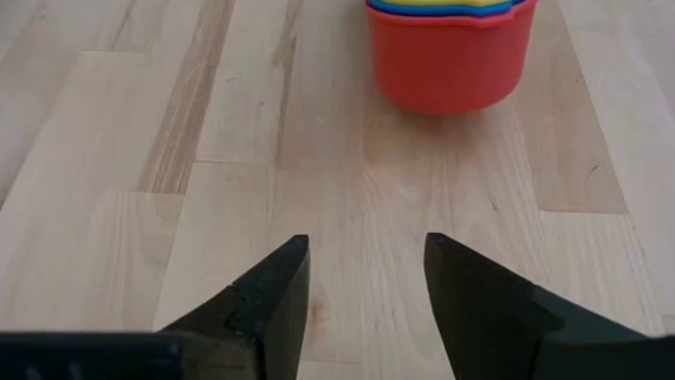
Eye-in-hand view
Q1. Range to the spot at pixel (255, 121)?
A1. Its depth is about 0.236 meters.

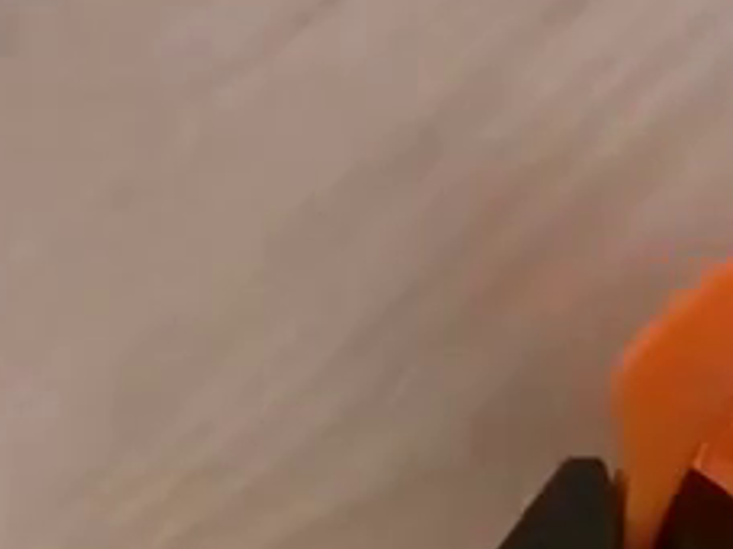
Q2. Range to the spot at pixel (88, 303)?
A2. Its depth is about 0.127 meters.

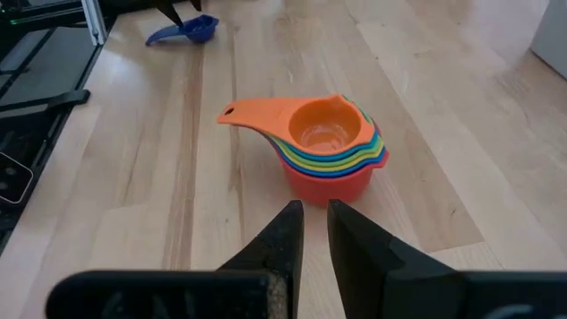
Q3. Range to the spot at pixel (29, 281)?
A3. Its depth is about 0.253 meters.

